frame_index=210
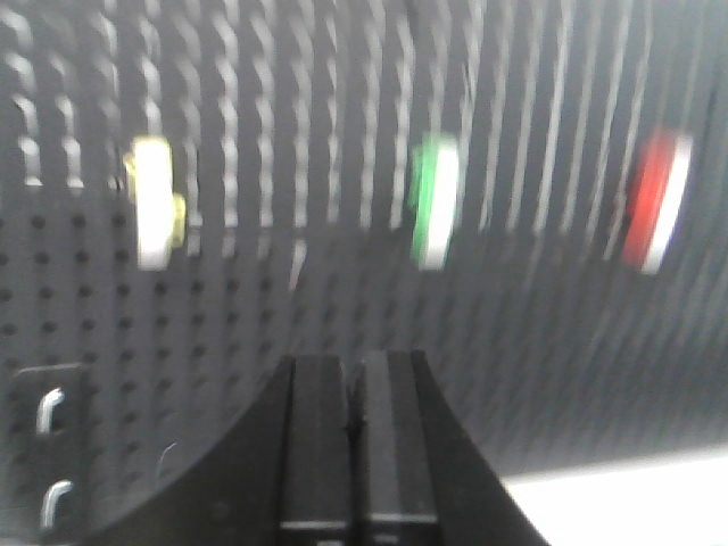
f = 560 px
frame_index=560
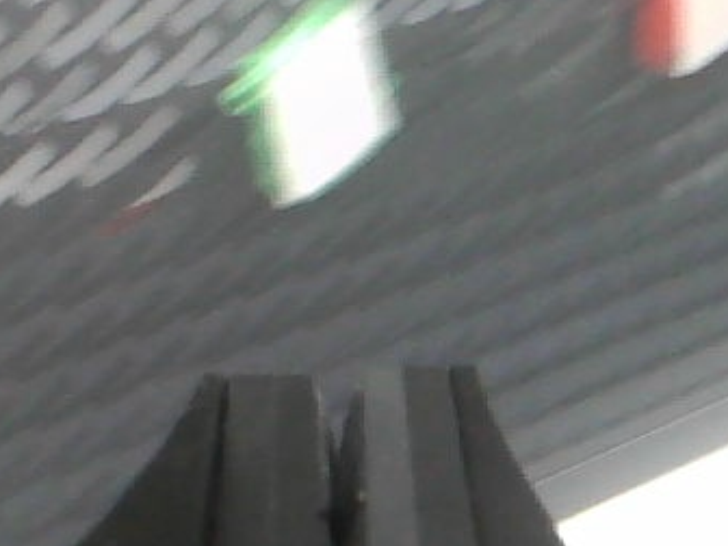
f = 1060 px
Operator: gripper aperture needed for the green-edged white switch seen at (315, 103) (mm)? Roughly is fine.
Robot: 47
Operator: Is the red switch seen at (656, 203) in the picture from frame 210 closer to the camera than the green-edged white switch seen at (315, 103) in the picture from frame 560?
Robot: No.
